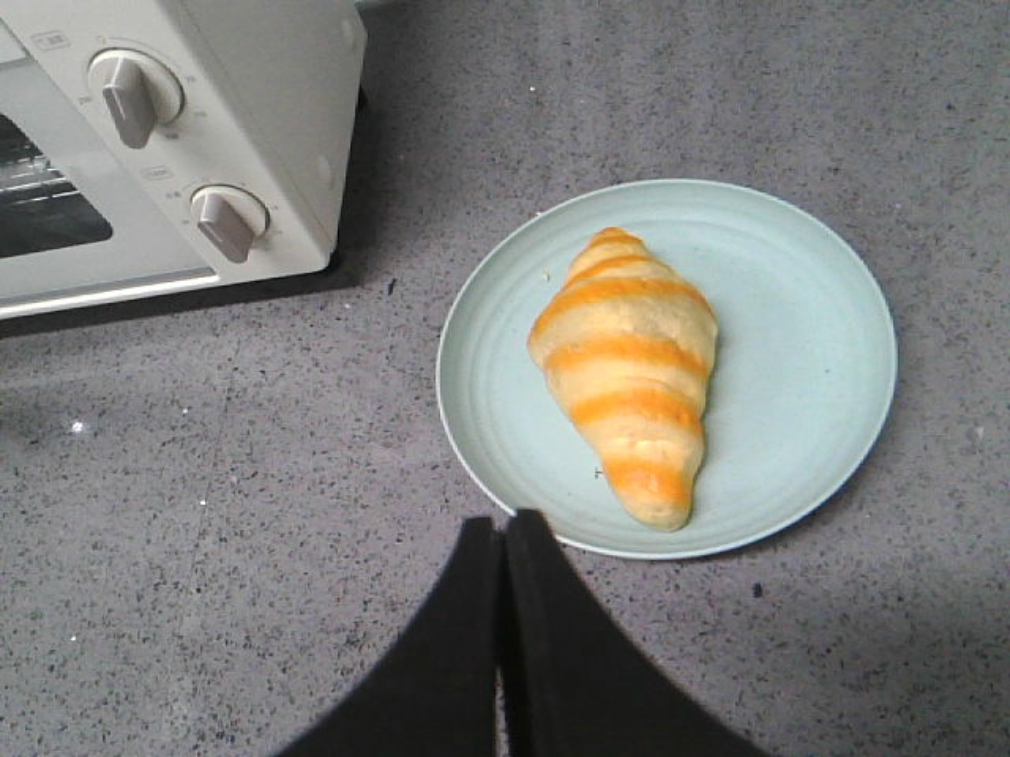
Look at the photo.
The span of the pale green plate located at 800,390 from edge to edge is 197 millimetres.
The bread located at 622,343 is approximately 76 millimetres in width.
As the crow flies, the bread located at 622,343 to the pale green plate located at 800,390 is 86 millimetres.
